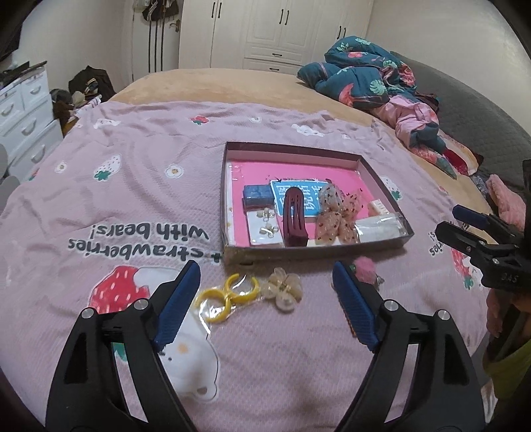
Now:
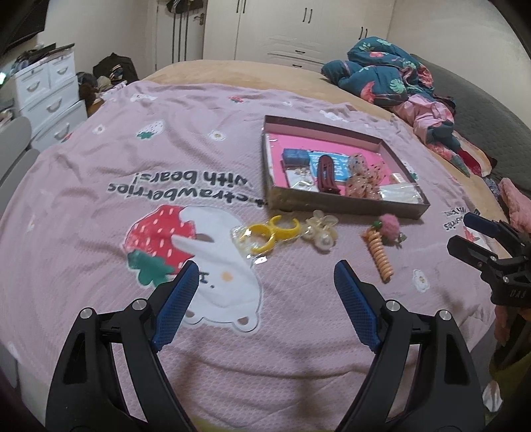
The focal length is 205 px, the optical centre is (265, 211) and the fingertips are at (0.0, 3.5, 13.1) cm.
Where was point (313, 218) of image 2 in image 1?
[274, 275]
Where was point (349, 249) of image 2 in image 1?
[317, 303]
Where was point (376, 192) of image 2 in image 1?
[351, 229]
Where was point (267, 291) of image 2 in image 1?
[224, 361]
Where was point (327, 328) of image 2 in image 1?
[288, 392]
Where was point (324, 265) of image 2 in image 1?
[286, 328]
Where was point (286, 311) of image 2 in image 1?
[244, 380]
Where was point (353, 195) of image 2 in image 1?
[324, 237]
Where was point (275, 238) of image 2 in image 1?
[231, 304]
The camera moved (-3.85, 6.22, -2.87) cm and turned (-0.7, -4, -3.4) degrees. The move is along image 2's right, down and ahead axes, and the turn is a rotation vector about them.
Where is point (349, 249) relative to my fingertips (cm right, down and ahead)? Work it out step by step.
In image 1: (317, 303)
Lens distortion: too large to triangulate
Depth by eye ≈ 24.5 cm
Right of the camera ≈ 10.9 cm
Down from the camera ≈ 4.8 cm
Offset = (right, down, depth) − fingertips = (10.9, 4.8, 24.5) − (0.0, 3.5, 13.1) = (10.9, 1.3, 11.4) cm
If I closed now, would that point be between the fingertips? no
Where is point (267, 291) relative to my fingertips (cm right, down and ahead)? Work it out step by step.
In image 1: (224, 361)
Lens distortion: too large to triangulate
Depth by eye ≈ 18.7 cm
Right of the camera ≈ 0.2 cm
Down from the camera ≈ 7.7 cm
Offset = (right, down, depth) − fingertips = (0.2, 7.7, 18.7) − (0.0, 3.5, 13.1) = (0.2, 4.2, 5.6) cm
If I closed now, would that point be between the fingertips? no
